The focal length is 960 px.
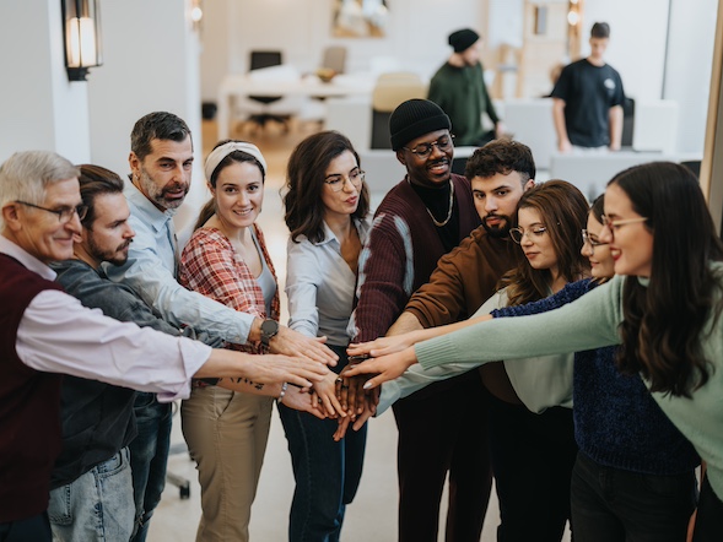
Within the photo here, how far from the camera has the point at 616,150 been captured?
26.8ft

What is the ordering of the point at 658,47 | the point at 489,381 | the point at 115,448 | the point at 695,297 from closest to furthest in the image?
1. the point at 695,297
2. the point at 115,448
3. the point at 489,381
4. the point at 658,47

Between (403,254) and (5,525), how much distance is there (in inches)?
49.6

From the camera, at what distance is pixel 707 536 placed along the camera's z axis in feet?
6.32

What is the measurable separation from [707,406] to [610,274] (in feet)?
1.36

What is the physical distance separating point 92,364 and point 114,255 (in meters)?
0.43

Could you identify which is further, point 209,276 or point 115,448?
point 209,276

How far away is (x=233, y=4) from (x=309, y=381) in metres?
13.5

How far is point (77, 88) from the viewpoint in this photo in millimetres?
4782

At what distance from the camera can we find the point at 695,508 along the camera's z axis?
6.84 ft

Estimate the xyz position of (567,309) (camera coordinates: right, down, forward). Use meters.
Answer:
(0.43, 0.08, 2.02)

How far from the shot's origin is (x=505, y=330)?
2.12 m

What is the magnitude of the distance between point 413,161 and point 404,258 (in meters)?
0.28

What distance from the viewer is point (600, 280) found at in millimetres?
2175

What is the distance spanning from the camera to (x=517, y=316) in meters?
2.19

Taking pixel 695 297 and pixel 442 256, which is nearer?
pixel 695 297

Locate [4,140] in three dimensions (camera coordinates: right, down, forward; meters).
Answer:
(-1.61, -0.59, 4.31)

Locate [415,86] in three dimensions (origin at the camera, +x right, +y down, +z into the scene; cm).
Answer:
(55, -187, 974)

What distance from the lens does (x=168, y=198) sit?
2.59m

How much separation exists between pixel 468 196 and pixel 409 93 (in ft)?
22.7

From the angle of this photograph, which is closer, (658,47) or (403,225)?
(403,225)

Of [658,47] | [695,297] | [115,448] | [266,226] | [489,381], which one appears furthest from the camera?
[658,47]

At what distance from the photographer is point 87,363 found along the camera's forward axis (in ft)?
6.17
